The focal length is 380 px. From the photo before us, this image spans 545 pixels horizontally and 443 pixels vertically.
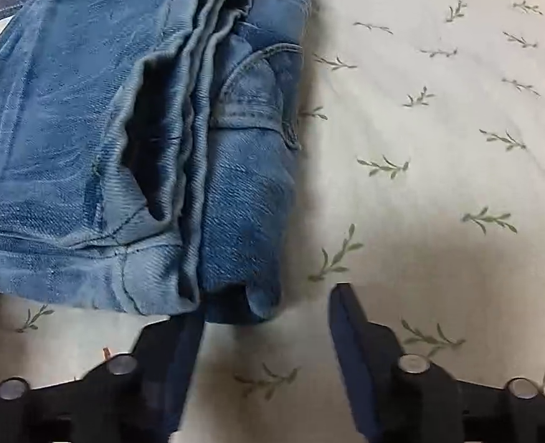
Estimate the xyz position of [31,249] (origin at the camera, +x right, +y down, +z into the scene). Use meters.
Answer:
(-0.085, 0.012, 0.117)

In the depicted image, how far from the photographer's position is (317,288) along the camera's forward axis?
148mm

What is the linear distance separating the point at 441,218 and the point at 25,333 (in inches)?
7.91

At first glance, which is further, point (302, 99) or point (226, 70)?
point (302, 99)

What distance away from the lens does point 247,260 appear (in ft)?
0.386

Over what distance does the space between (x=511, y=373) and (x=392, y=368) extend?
0.085m

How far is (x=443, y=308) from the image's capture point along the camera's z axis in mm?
140

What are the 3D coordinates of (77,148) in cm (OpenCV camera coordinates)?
(-6.9, -2.5, 12.2)

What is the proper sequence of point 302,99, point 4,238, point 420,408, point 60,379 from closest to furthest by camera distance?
point 420,408 → point 4,238 → point 60,379 → point 302,99

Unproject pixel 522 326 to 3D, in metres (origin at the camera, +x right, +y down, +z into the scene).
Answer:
(0.103, 0.045, 0.130)

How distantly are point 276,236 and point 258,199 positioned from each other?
1.4 cm

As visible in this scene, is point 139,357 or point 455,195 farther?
point 455,195

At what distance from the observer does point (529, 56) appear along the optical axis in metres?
0.198

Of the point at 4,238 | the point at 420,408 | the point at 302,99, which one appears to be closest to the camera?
the point at 420,408

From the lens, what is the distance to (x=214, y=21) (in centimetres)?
13.9

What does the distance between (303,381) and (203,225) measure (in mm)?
69

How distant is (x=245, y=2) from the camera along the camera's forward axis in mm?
158

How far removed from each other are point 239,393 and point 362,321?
65 millimetres

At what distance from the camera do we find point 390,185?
16.7 cm

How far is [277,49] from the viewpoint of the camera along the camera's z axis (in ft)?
0.500

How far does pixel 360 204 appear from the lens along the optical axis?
16.2 centimetres

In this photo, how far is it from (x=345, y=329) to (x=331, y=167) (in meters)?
0.089

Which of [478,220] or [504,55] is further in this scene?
[504,55]
